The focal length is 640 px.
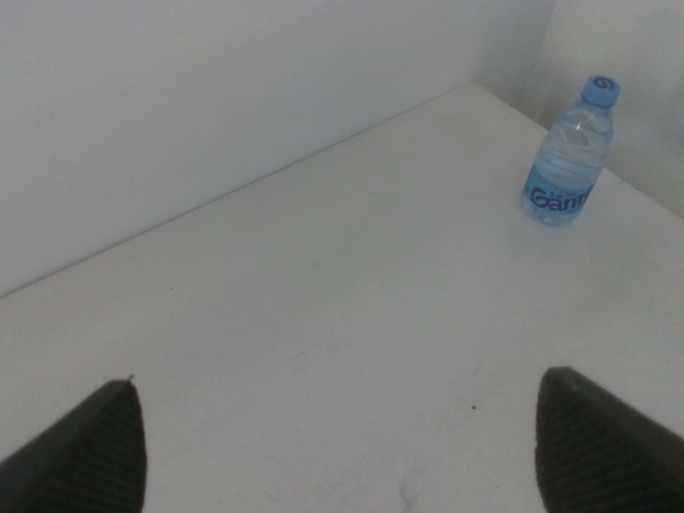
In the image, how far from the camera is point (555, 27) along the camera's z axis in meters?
0.90

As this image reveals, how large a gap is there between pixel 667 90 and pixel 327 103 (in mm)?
429

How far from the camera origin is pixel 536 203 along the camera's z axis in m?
0.69

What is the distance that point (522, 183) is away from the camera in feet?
2.56

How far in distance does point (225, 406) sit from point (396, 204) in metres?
0.32

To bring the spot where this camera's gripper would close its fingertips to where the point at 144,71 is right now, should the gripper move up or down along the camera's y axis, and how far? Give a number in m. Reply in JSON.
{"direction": "up", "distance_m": 0.189}

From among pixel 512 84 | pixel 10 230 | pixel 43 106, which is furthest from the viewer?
pixel 512 84

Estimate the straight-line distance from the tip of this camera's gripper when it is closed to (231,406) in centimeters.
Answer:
45.8

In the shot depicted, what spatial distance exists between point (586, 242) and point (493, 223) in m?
0.10

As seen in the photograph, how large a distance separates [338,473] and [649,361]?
314mm

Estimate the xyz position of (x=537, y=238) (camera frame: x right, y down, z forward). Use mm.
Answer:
(213, -19, 715)

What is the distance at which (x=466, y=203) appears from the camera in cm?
75.3

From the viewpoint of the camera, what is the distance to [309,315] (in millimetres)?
634

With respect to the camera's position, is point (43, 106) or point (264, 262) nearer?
point (43, 106)

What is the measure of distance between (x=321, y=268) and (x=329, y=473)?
22.5 centimetres

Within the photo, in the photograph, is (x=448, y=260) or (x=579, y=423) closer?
(x=579, y=423)

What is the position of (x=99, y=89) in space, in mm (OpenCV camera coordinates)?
(-201, -138, 528)

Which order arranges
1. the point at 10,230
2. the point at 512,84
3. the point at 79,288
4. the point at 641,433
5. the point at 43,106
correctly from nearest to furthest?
the point at 641,433, the point at 43,106, the point at 10,230, the point at 79,288, the point at 512,84

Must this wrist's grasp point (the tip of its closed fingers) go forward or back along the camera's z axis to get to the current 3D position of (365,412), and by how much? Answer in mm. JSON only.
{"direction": "forward", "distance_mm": 443}

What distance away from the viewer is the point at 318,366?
59.3 centimetres

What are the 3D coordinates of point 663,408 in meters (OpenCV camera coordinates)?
(0.283, 0.134, 0.584)

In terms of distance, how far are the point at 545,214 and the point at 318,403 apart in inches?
12.64

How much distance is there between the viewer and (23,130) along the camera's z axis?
20.05 inches

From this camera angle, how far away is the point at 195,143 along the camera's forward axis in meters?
0.64

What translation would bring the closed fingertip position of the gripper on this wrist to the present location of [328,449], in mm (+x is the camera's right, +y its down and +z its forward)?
(-11, 129, 416)

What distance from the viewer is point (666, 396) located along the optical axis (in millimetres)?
592
